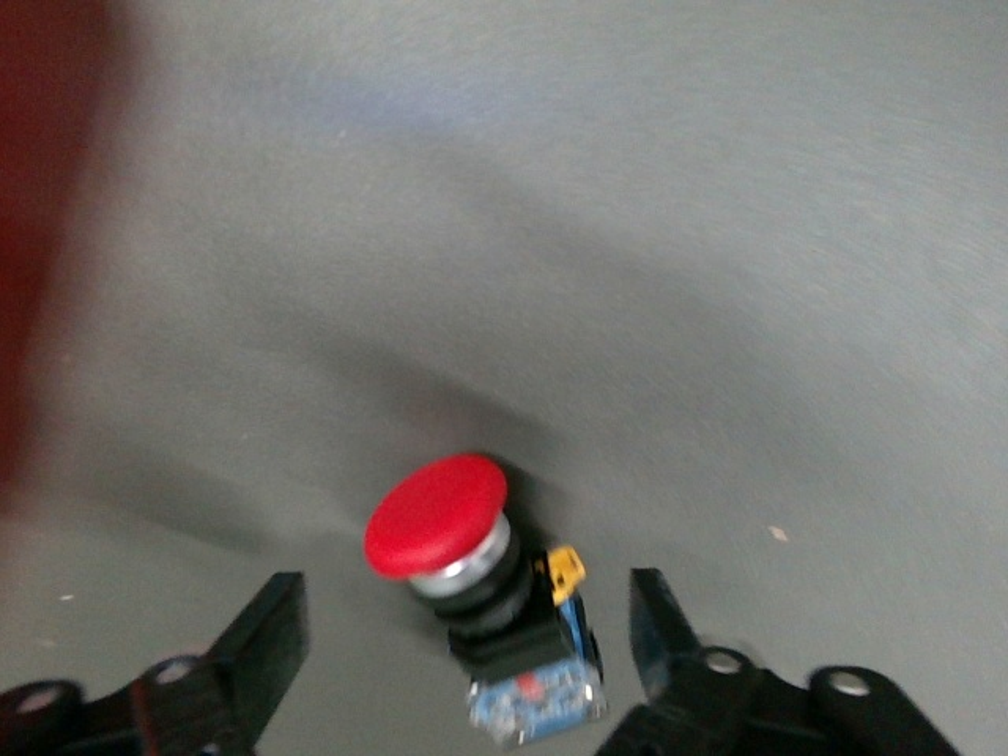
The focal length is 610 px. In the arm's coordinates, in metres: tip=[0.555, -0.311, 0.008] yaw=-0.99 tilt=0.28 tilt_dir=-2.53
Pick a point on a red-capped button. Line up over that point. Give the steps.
Red-capped button: at (437, 511)
Spot straight below the gripper: (470, 615)
Offset right in the image ≈ -0.006 m
Offset up in the image ≈ 0.039 m
Image right, in the arm's axes = (cos(yaw), sin(yaw)) = (cos(-0.99), sin(-0.99)) = (0.549, -0.836)
Image up, in the arm's axes = (-sin(yaw), cos(yaw)) = (0.836, 0.549)
Move = offset right · image right + offset up · image up = -0.006 · (0.549, -0.836) + 0.039 · (0.836, 0.549) = (0.029, 0.026) m
New position = tip + move = (0.555, -0.311) + (0.029, 0.026) = (0.584, -0.285) m
Distance to move = √(0.029² + 0.026²) = 0.039 m
Lined up before moving (within 0.02 m)? 0.039 ≥ 0.02, so no
